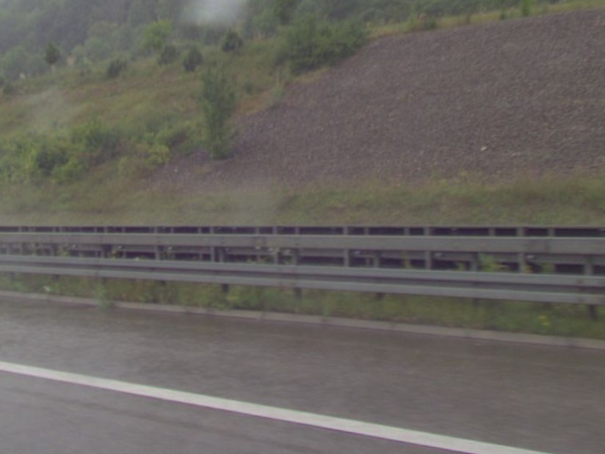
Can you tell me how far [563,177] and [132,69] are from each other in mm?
49342

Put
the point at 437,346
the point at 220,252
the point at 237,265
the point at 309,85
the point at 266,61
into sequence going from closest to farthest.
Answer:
the point at 437,346, the point at 237,265, the point at 220,252, the point at 309,85, the point at 266,61

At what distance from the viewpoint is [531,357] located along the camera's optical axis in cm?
1049

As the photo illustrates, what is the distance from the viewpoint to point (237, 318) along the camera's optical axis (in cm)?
1254

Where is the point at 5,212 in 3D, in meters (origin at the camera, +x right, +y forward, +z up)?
(-18.68, 51.58, 0.87)

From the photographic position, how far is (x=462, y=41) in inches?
2152

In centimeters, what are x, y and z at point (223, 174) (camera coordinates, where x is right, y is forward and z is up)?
(-443, 4677, 280)

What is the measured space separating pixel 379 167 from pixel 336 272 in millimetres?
29957

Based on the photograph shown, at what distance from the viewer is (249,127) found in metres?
52.7

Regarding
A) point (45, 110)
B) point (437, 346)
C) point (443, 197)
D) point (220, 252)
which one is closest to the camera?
point (437, 346)

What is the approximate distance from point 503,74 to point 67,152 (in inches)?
1067

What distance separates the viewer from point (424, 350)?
11.1 meters

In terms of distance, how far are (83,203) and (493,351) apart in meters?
40.3

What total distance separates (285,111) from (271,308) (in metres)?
41.4

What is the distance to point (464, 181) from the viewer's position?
37432mm

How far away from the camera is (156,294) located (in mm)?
13700

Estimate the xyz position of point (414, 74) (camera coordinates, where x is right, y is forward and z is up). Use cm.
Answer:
(637, 5170, 874)

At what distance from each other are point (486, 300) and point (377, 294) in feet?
4.61

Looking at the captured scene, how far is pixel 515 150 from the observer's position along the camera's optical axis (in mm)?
39009

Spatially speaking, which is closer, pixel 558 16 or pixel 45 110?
pixel 558 16

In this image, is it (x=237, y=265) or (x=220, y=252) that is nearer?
(x=237, y=265)

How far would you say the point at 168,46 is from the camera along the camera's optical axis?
74065 mm

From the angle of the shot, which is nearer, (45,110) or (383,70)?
(383,70)
